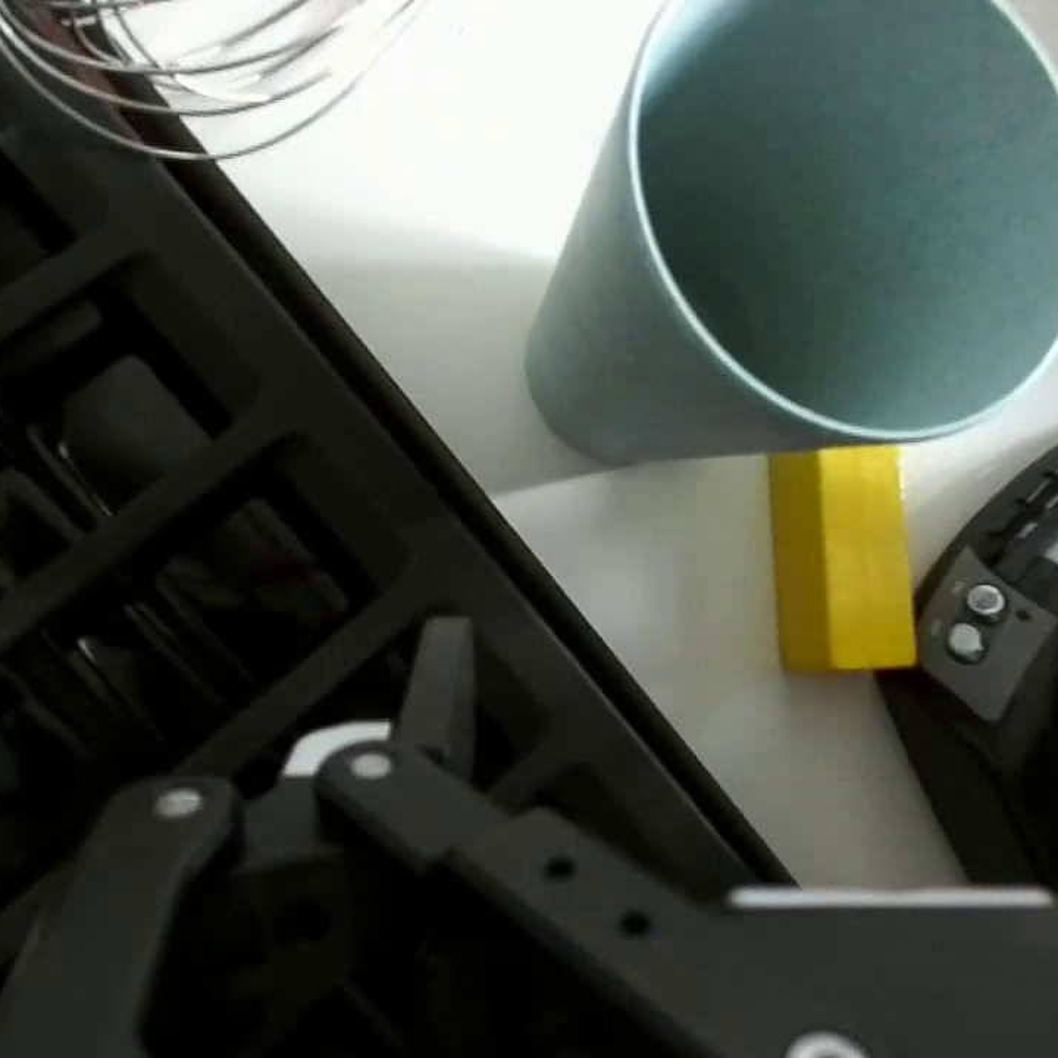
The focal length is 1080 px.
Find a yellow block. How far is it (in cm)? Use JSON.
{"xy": [848, 559], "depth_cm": 29.2}
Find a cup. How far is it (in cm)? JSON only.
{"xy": [820, 234], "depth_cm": 22.8}
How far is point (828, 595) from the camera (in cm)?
29.0
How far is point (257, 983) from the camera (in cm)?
11.3
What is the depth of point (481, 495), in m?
0.29
